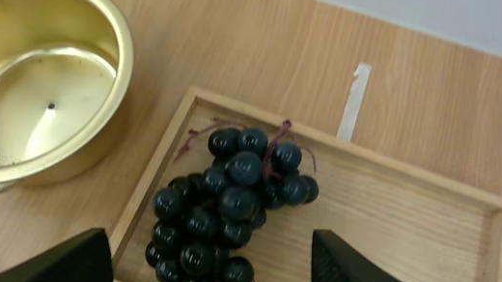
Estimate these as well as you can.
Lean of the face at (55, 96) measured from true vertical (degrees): 88
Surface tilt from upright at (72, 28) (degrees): 10
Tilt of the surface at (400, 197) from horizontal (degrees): 1
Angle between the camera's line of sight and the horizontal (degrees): 67
